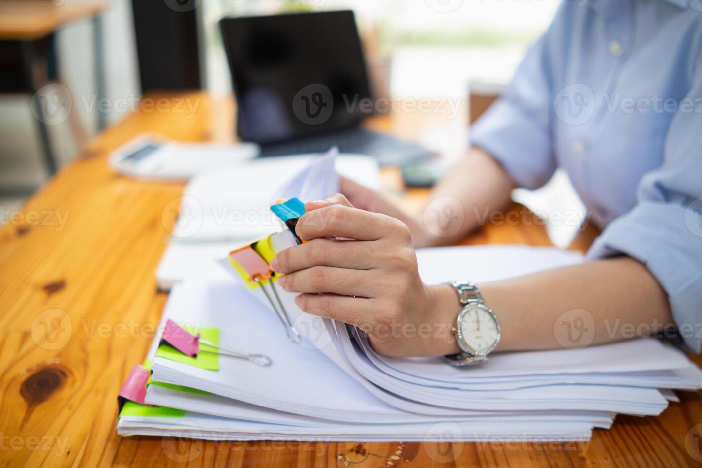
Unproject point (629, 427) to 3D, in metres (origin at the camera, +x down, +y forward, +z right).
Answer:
(0.18, 0.48, 0.26)

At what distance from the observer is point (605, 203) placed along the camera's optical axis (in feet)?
2.53

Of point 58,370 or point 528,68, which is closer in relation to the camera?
point 58,370

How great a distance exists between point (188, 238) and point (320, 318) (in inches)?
13.1

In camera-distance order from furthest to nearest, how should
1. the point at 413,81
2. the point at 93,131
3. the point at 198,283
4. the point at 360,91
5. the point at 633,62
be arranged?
1. the point at 413,81
2. the point at 93,131
3. the point at 360,91
4. the point at 633,62
5. the point at 198,283

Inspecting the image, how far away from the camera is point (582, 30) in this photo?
811 millimetres

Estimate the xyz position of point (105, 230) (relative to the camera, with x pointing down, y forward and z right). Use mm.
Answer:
(-6, 798, -378)

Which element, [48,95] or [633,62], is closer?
[633,62]

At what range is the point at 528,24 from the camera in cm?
487

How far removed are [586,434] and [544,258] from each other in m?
0.26

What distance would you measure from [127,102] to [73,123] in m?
0.59

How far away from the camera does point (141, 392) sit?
451 mm

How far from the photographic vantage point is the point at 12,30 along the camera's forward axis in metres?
2.16

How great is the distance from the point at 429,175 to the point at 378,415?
60 cm

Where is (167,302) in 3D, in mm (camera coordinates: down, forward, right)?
(75, 571, -201)

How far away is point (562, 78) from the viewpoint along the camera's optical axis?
873 millimetres

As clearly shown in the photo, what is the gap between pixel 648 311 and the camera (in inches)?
20.8

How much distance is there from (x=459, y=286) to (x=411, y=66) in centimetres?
444

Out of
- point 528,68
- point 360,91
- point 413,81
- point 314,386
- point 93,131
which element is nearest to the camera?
point 314,386

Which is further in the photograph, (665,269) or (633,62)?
(633,62)

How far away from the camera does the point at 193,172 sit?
98 centimetres

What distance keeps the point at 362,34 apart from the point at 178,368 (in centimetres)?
115

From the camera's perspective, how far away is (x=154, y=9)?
5.34 ft
